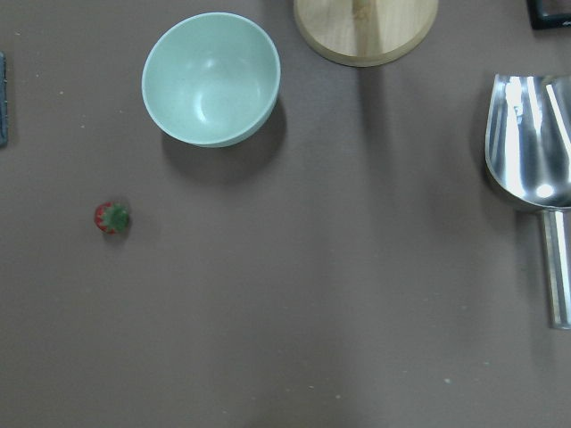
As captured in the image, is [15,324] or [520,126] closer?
[520,126]

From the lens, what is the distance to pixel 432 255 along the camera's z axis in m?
0.383

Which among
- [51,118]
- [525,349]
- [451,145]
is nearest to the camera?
[525,349]

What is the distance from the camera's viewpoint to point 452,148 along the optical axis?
1.306 ft

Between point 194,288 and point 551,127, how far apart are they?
368 mm

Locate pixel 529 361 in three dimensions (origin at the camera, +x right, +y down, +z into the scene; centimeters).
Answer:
(21.1, 12.9, 35.7)

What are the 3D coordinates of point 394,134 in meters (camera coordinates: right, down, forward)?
(0.107, -0.078, 0.409)

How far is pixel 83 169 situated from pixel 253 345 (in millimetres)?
263

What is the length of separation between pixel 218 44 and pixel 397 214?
248 millimetres

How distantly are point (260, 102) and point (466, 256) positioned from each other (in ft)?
0.814

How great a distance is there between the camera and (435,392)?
362 mm

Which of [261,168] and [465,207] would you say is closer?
[465,207]

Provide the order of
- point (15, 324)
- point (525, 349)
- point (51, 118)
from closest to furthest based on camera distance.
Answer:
point (525, 349) → point (15, 324) → point (51, 118)

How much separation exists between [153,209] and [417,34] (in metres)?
0.323

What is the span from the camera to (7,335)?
0.425m

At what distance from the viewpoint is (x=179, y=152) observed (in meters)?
0.436

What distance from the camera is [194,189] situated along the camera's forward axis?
1.398ft

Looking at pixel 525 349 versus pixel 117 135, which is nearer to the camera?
pixel 525 349

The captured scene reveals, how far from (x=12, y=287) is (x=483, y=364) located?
471mm

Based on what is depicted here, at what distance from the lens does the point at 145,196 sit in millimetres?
432

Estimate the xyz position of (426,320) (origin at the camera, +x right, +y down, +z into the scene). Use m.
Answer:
(0.126, 0.098, 0.374)

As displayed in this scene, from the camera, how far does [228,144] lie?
0.388 metres

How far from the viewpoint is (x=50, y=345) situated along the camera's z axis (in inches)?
16.41
